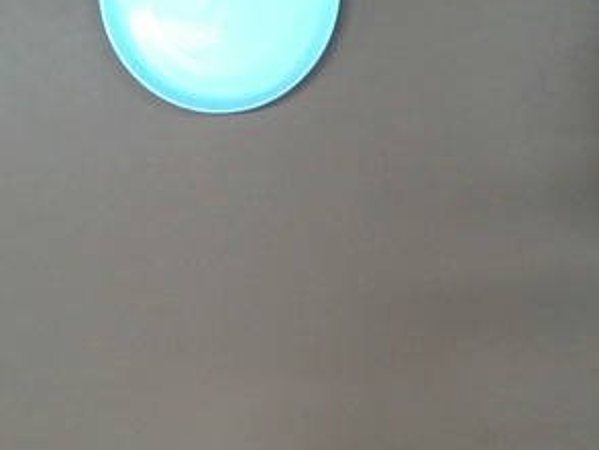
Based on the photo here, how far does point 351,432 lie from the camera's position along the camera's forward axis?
68.8 cm

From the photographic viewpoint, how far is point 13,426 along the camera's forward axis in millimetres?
691

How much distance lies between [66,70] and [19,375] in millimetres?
269

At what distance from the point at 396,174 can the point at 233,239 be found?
145 mm

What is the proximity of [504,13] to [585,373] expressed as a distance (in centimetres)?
30.8

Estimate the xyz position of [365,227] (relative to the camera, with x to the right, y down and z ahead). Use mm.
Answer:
(54, 2, 658)

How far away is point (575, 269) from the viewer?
66.1 centimetres

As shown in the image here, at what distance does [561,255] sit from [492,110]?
133 mm

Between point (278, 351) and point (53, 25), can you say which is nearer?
point (53, 25)

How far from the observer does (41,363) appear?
2.233ft

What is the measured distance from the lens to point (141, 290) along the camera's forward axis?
66.9 cm

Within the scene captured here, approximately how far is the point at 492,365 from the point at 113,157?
36.4 cm

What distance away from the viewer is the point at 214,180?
25.68 inches

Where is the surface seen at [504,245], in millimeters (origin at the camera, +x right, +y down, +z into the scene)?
(168, 17, 659)

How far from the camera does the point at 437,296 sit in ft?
2.19

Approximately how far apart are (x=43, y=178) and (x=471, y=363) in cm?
39.4

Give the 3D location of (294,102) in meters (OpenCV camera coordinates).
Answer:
(-0.005, -0.098, 0.641)

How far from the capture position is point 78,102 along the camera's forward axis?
2.108 ft

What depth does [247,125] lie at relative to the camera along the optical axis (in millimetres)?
645
